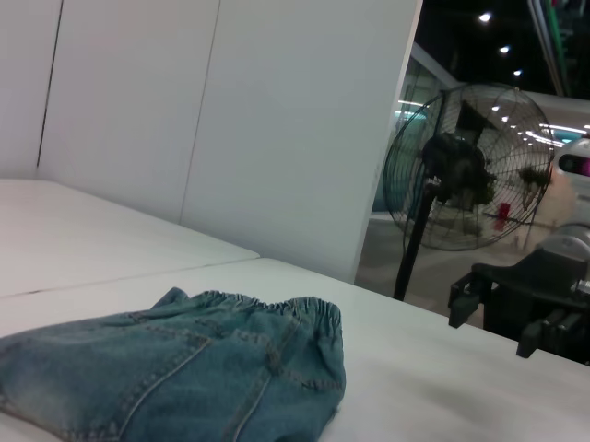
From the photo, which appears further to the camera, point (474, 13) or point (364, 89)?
point (474, 13)

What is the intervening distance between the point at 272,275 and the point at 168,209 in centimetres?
38.3

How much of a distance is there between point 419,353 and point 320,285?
0.248 m

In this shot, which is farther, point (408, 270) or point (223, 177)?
point (408, 270)

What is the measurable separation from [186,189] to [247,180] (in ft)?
0.461

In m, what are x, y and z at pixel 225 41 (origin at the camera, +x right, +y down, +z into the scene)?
(-0.122, -0.351, 1.086)

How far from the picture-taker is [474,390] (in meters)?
0.590

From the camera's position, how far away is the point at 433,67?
17.897ft

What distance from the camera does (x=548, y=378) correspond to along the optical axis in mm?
684

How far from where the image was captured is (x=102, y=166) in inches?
48.18

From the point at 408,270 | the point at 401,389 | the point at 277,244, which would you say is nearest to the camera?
the point at 401,389

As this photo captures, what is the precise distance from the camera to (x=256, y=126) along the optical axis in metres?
1.073

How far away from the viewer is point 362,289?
919 millimetres

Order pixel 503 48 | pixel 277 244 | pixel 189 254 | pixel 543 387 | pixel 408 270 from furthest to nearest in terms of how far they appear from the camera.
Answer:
pixel 503 48, pixel 408 270, pixel 277 244, pixel 189 254, pixel 543 387

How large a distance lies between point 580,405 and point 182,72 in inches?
35.09

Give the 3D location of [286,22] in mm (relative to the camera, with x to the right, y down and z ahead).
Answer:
(-5, -368, 1031)

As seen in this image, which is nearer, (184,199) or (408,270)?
(184,199)

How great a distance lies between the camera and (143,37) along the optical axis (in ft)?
3.794

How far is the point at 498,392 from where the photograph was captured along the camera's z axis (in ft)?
1.976

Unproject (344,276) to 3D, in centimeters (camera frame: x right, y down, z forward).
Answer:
(10.1, 9.6, 102.0)

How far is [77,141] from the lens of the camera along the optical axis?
1.240m

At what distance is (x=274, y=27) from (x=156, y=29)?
0.263 metres

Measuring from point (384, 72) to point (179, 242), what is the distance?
458 mm
